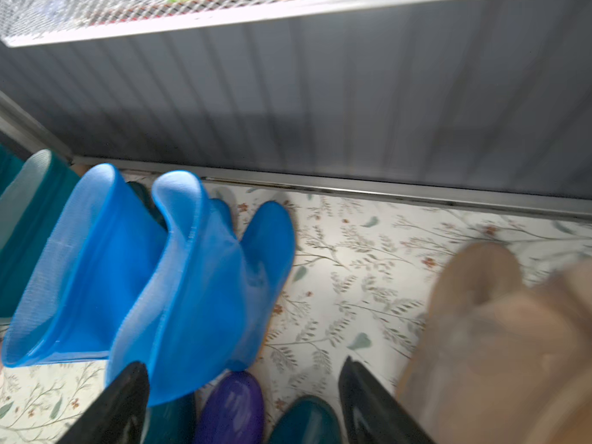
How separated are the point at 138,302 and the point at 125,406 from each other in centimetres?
13.1

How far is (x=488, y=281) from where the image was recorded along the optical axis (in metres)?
0.381

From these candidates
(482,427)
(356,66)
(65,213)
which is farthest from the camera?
(356,66)

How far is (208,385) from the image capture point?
409 mm

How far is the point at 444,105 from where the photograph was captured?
0.371m

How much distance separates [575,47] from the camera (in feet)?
0.977

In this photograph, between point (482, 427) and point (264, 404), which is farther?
point (264, 404)

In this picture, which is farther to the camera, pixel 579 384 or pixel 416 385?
pixel 416 385

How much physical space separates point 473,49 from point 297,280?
0.330m

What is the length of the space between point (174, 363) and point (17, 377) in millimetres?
508

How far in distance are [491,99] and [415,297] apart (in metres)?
0.239

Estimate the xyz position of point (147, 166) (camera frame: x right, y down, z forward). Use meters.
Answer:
(-0.342, -0.119, 0.615)

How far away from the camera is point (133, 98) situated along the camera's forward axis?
1.471ft

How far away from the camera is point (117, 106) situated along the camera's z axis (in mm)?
474

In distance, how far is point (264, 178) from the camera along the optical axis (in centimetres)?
55.5

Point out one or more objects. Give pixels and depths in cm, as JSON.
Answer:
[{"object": "blurred beige boot", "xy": [540, 362], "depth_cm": 17.7}]

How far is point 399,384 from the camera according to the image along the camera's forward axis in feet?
1.269

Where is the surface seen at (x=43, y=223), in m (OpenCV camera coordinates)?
(-0.251, 0.002, 0.250)
